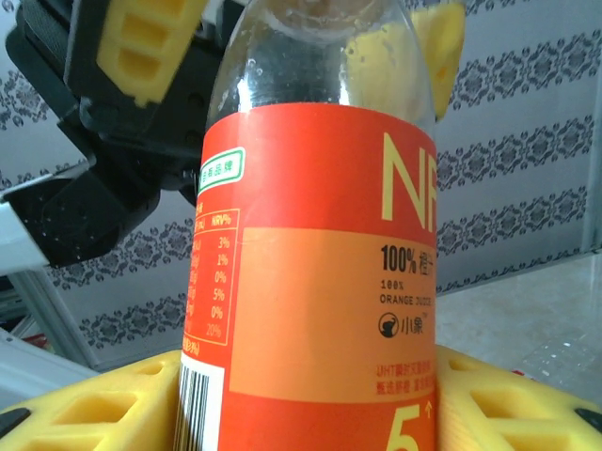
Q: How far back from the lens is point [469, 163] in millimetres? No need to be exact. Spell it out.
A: six hundred forty-seven millimetres
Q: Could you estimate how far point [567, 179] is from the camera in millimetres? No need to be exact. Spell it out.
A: six hundred eighty-four millimetres
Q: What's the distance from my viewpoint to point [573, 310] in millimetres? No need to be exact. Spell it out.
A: five hundred fifty-five millimetres
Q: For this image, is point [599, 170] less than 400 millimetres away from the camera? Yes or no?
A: no
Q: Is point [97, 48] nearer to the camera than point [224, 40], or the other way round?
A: point [97, 48]
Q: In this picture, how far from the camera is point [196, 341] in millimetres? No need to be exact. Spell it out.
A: seventy millimetres
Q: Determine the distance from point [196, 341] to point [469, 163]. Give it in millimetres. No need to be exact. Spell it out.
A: six hundred seventy-one millimetres
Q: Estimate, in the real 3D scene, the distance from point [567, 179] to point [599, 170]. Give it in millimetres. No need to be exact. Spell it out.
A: fifty-four millimetres
